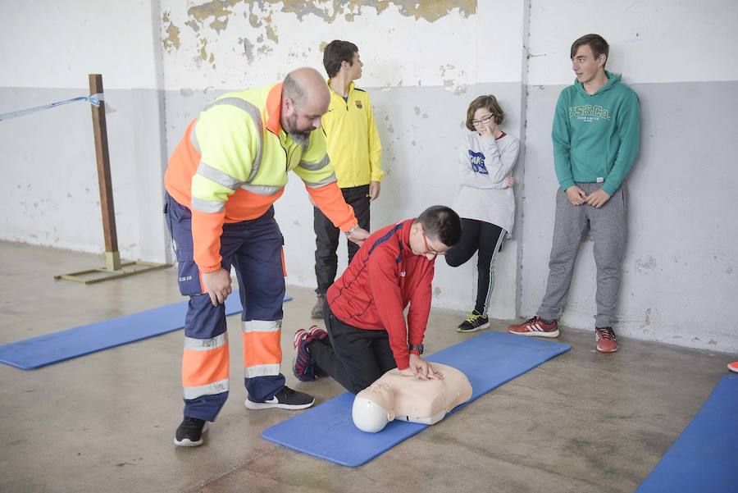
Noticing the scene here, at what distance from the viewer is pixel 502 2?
397 cm

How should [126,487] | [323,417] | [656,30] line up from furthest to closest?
[656,30] → [323,417] → [126,487]

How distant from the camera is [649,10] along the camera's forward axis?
3.60m

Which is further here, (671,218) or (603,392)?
(671,218)

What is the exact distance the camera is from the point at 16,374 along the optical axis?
3340 mm

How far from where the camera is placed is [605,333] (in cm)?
370

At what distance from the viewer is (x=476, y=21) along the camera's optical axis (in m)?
4.10

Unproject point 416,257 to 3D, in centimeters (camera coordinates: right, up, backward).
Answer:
(19, -4, -276)

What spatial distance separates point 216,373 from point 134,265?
3.57 metres

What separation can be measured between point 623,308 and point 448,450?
1.82 meters

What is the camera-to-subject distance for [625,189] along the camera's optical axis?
3.74 meters

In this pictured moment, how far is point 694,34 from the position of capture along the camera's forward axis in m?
3.50

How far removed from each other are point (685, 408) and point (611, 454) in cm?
62

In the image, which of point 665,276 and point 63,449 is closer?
point 63,449

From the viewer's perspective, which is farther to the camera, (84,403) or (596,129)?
(596,129)

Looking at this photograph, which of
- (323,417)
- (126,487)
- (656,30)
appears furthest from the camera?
(656,30)

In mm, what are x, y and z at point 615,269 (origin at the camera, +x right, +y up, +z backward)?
(1339, -125, -3729)

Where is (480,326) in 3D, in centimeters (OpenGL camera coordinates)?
(66, -48, -406)

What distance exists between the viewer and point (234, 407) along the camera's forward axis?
298cm

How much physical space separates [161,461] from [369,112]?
250 cm

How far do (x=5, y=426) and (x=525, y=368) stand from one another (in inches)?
91.0

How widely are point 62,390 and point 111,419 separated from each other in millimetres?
450

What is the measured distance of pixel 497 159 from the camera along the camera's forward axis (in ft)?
12.9
